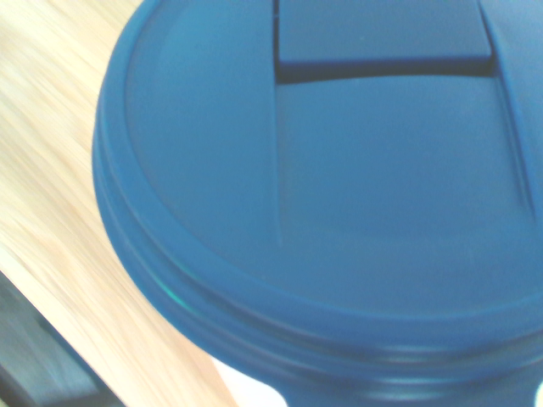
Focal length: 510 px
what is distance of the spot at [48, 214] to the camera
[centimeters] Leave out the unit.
43.8
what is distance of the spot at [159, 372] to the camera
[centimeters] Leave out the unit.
40.5
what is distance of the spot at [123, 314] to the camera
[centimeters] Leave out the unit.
41.6
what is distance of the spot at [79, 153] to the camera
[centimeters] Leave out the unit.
44.9
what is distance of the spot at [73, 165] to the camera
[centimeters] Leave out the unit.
44.7
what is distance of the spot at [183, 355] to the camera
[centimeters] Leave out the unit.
40.6
